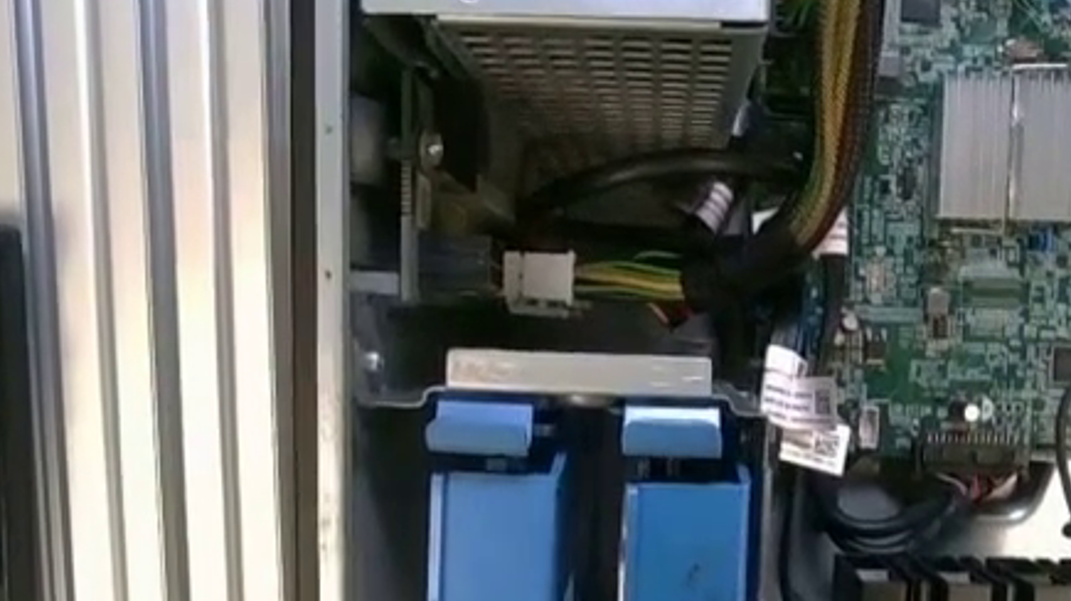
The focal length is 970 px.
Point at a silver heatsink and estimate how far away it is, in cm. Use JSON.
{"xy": [1015, 126], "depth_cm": 28.6}
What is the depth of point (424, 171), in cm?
17.9
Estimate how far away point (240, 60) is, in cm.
31.6
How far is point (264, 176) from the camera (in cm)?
32.0
